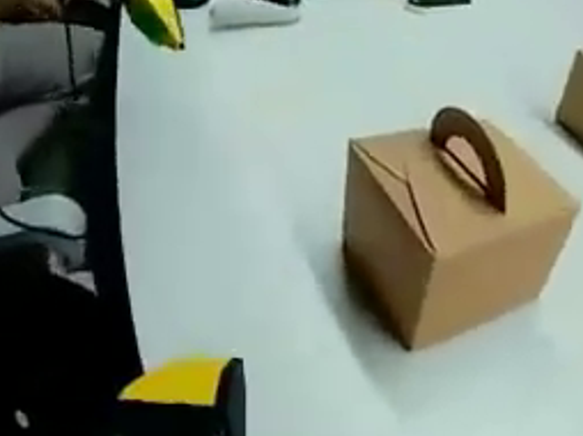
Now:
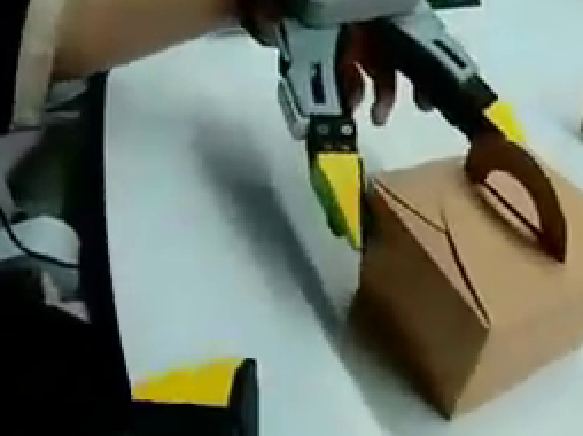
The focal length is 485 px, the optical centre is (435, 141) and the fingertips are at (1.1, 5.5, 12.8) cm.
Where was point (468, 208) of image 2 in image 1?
[431, 170]
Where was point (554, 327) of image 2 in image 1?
[500, 275]
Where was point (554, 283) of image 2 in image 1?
[494, 227]
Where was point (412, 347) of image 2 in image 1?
[378, 285]
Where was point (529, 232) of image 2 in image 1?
[478, 188]
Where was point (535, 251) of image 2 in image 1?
[483, 203]
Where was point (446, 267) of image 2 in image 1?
[404, 209]
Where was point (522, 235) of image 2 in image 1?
[472, 190]
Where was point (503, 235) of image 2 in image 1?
[459, 192]
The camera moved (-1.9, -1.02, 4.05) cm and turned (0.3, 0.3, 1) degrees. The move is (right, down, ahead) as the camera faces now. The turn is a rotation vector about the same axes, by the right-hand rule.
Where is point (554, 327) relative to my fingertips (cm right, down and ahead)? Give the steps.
Same point in image 1: (500, 275)
Lens distortion: too large to triangulate
Depth by eye ≈ 19.8 cm
Right of the camera ≈ 5.2 cm
Down from the camera ≈ 8.2 cm
Offset = (right, down, depth) - fingertips = (5.2, 8.2, 19.8) - (1.1, 5.5, 12.8) = (4.1, 2.7, 7.0) cm
If I closed now, would that point be between the fingertips? no
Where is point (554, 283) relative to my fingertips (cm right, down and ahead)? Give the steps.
Same point in image 1: (494, 227)
Lens distortion: small
With the camera's turn undone = (494, 227) rotated by (-0.3, -0.3, -1) degrees = (493, 229)
Parallax in x = 493 - 554 = -61 px
Pixels from centre = 493 - 435 = 58 px
Depth = (focal length · move right - pixels from centre · move ahead) / parallax = (485 · (-1.9) - 58 · 4.05) / (-61) = (-921.5 - 234.9) / (-61) = -1156.4 / (-61) = 19.0 cm
Right of the camera ≈ 4.9 cm
Down from the camera ≈ 5.9 cm
Offset = (right, down, depth) - fingertips = (4.9, 5.9, 19.0) - (1.1, 5.5, 12.8) = (3.8, 0.4, 6.2) cm
If I closed now, would that point be between the fingertips? no
